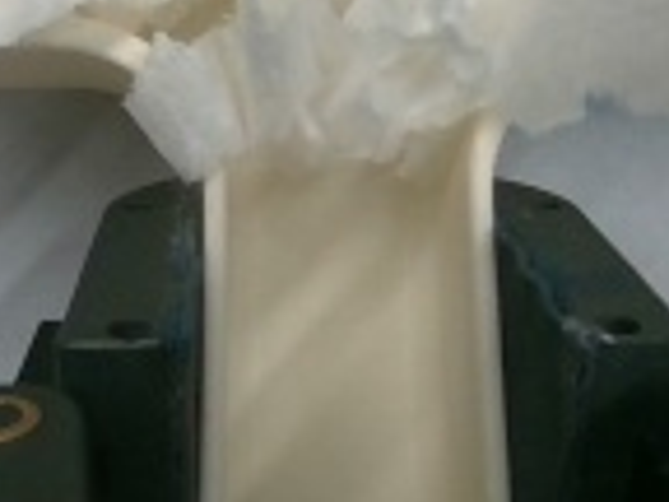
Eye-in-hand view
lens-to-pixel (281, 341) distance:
9.3cm
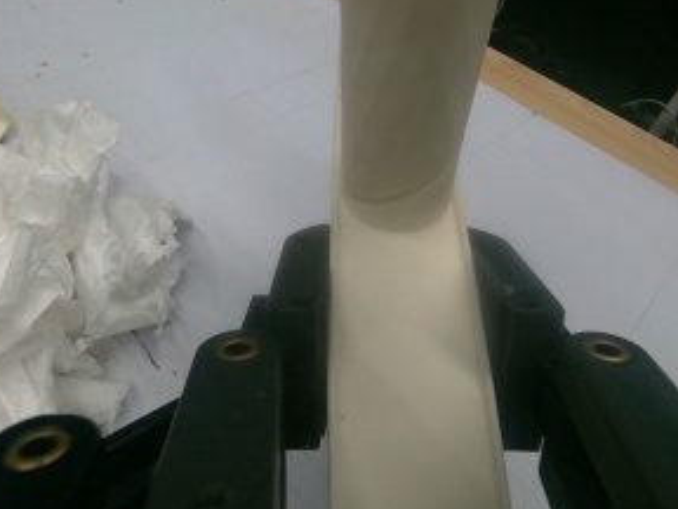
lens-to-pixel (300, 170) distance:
26.4cm
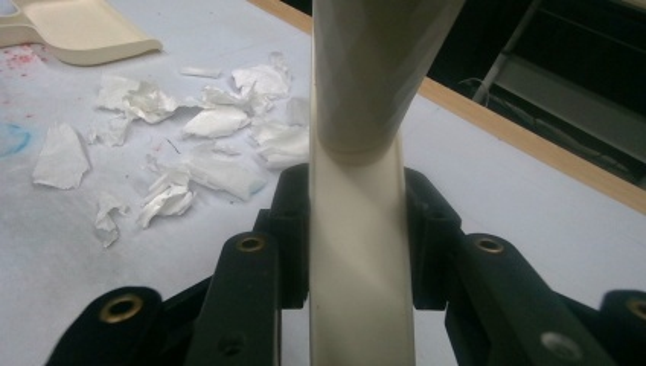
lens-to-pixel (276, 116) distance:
34.5cm
